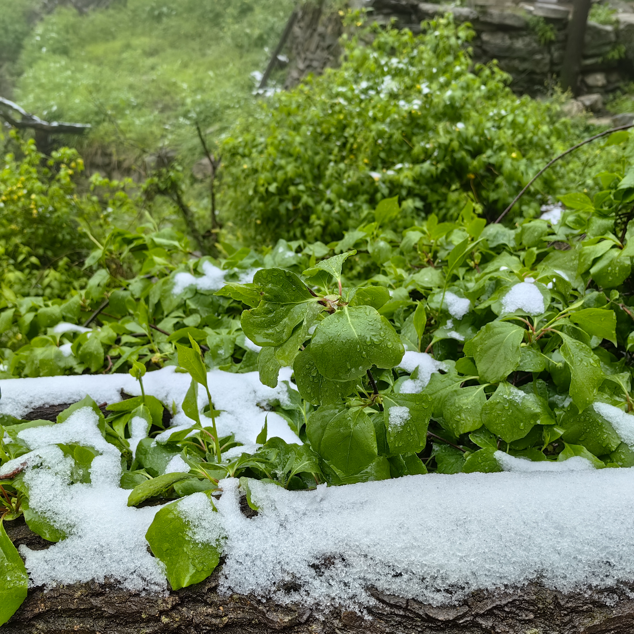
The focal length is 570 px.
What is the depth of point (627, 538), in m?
0.470
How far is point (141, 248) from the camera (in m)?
0.928
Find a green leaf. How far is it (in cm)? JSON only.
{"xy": [182, 547], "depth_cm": 47.3}
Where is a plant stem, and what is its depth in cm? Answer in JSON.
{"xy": [214, 426], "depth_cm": 55.1}
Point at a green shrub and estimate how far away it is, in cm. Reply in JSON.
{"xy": [387, 139], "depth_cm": 193.9}
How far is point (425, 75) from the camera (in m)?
2.213
